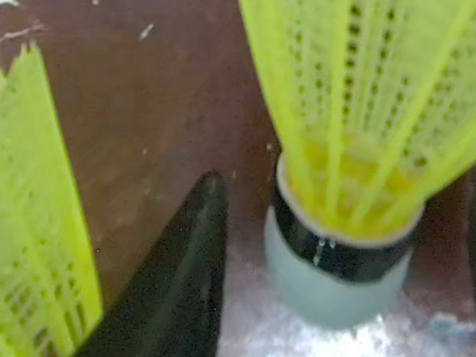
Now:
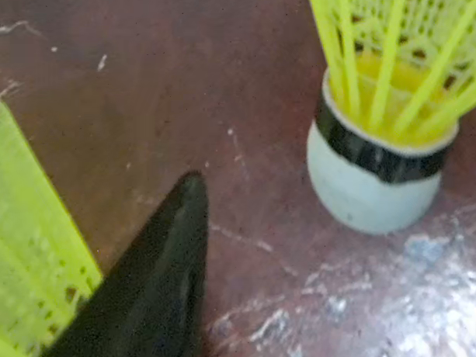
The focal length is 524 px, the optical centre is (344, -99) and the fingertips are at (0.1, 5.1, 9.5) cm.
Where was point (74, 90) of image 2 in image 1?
[105, 52]
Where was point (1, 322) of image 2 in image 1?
[0, 310]
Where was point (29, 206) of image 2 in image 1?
[43, 174]
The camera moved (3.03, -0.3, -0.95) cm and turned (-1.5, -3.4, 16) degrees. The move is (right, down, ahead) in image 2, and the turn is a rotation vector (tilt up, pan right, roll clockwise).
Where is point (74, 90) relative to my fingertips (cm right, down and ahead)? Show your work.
In image 1: (105, 52)
Lens distortion: small
With the camera's turn undone = (105, 52) rotated by (1.5, 3.4, -16) degrees = (190, 88)
Shift in x = 190 − 74 = 116 px
Pixels from centre = 190 − 344 = -154 px
Depth = (focal length × move right − pixels from centre × move ahead) ÷ shift = (524 × 3.03 − (-154) × (-0.95)) ÷ 116 = (1587.72 − 146.3) ÷ 116 = 1441.42 ÷ 116 = 12.4 cm
Right of the camera ≈ -6.4 cm
Down from the camera ≈ 4.2 cm
Offset = (right, down, depth) − fingertips = (-6.4, 4.2, 12.4) − (0.1, 5.1, 9.5) = (-6.5, -0.9, 2.9) cm
Between the fingers? no
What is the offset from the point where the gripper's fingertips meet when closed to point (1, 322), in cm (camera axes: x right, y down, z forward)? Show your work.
In image 1: (0, 310)
Lens distortion: small
With the camera's turn undone = (0, 310) rotated by (1.5, 3.4, -16) degrees = (165, 347)
Shift in x = 165 − 1 = 164 px
Pixels from centre = 165 − 344 = -179 px
Depth = (focal length × move right − pixels from centre × move ahead) ÷ shift = (524 × 3.03 − (-179) × (-0.95)) ÷ 164 = (1587.72 − 170.05) ÷ 164 = 1417.67 ÷ 164 = 8.6 cm
Right of the camera ≈ -5.7 cm
Down from the camera ≈ 6.5 cm
Offset = (right, down, depth) − fingertips = (-5.7, 6.5, 8.6) − (0.1, 5.1, 9.5) = (-5.8, 1.4, -0.9) cm
Between the fingers? no
